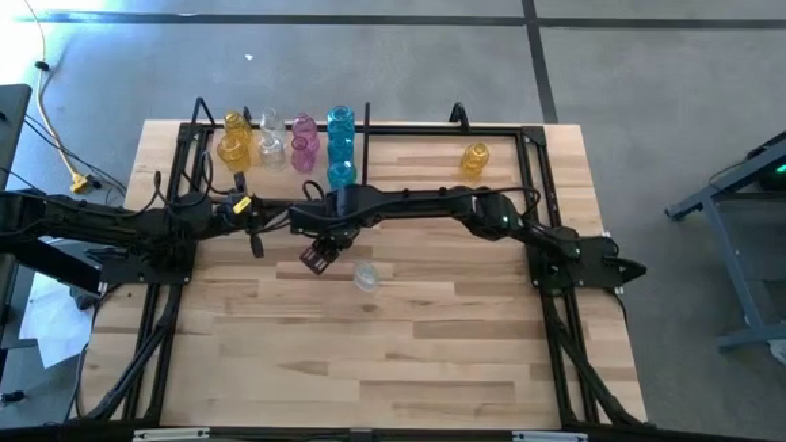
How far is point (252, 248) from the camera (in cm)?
86.0
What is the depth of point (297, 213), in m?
0.78
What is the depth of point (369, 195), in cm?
74.4
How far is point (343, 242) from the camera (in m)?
0.85
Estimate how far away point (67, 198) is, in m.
0.75
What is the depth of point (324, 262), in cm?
87.5
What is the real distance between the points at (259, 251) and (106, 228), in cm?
28.2
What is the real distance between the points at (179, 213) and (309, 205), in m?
0.24
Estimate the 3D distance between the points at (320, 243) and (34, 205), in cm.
52.7
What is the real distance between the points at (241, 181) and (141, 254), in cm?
26.0
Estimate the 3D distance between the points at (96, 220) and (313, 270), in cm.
40.7
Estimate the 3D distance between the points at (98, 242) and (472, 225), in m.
0.72
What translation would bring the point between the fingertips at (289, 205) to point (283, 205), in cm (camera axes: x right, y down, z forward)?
-1.0, 0.0, -0.9
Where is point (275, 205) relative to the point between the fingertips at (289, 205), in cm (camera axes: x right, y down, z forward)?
-2.6, 0.0, -1.5
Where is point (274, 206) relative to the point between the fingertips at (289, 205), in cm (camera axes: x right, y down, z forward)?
-3.0, 0.3, -1.2
